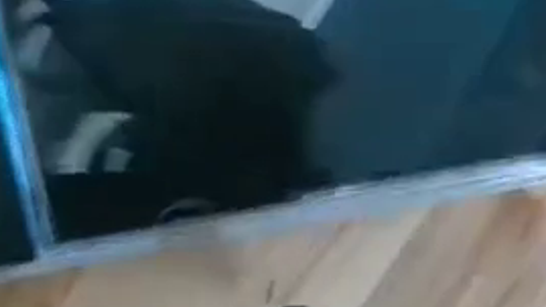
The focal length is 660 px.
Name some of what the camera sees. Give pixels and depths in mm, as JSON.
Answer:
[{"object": "flat dark glossy jewel case", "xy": [350, 33], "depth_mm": 109}]

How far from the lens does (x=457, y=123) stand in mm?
113

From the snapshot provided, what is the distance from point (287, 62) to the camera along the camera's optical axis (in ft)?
0.357

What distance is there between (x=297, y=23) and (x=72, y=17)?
0.110 feet

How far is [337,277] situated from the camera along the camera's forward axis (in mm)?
116

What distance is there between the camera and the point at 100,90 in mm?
107

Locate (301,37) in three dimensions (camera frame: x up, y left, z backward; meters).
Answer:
(0.018, -0.005, -0.109)

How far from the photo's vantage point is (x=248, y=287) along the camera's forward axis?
4.49 inches

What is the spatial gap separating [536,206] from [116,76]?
3.04 inches

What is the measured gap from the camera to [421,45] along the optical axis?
11.1 centimetres

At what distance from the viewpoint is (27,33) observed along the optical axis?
0.344ft

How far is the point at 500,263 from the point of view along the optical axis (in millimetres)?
119

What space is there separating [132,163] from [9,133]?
1.8 centimetres

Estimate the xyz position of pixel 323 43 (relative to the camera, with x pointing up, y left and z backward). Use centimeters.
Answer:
(1.8, -0.9, -10.9)
